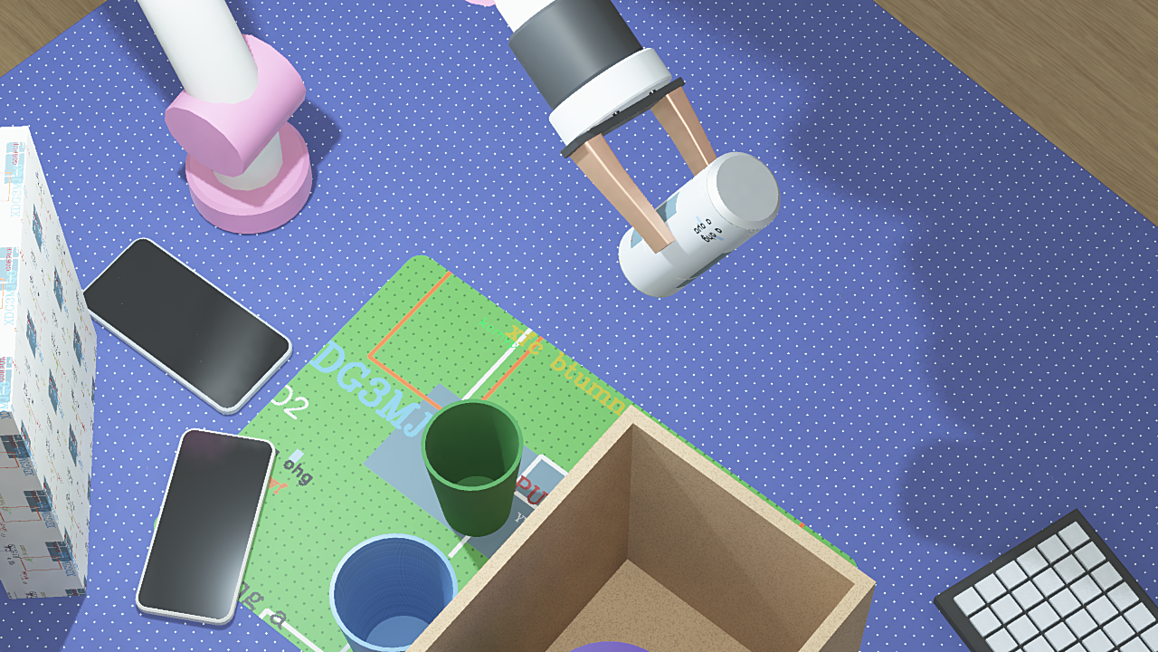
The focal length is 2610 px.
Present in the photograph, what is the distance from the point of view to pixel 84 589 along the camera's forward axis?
6.194 feet

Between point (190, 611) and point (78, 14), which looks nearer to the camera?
point (190, 611)

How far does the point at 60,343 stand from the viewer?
1833 mm

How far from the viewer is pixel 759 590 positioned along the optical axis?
1777 millimetres

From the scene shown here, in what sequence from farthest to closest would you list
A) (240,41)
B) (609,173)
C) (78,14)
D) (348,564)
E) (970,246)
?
(78,14) > (970,246) > (240,41) > (348,564) > (609,173)

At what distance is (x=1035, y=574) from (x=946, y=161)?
36.5 cm

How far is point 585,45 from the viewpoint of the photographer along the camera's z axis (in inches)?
66.14

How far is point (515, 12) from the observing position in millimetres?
1699

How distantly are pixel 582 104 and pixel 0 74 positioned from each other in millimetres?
1745

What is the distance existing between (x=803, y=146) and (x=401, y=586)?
0.506 meters

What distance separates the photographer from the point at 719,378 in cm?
198.2

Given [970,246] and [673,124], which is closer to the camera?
[673,124]

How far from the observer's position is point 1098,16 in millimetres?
3302

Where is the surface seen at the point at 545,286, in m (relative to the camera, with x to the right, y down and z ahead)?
(-0.026, -0.030, 2.022)

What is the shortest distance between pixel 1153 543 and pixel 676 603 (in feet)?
1.163

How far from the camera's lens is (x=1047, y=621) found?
1.867 metres

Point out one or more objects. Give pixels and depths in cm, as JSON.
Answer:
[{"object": "phone", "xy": [186, 326], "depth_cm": 199.5}, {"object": "can", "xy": [703, 224], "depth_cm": 166.0}]

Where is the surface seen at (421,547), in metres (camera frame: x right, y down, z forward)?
(-0.109, 0.152, 1.799)
